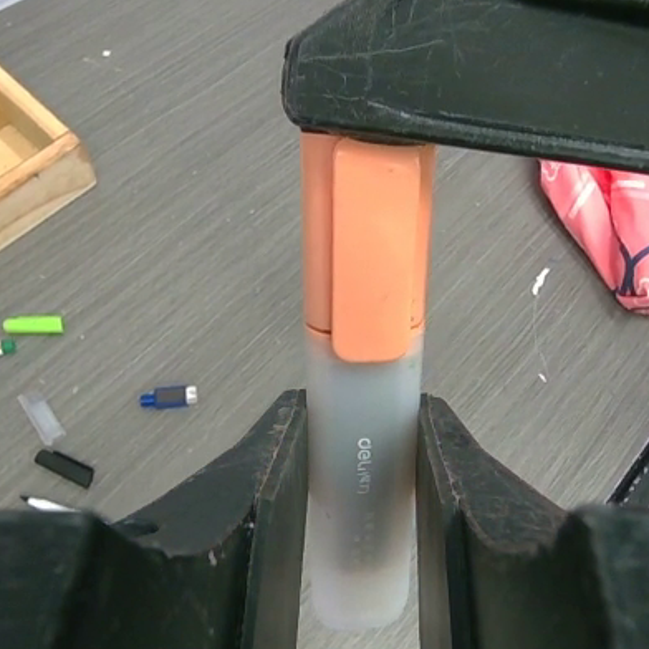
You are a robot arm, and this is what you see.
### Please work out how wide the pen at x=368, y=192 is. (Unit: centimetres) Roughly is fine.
2

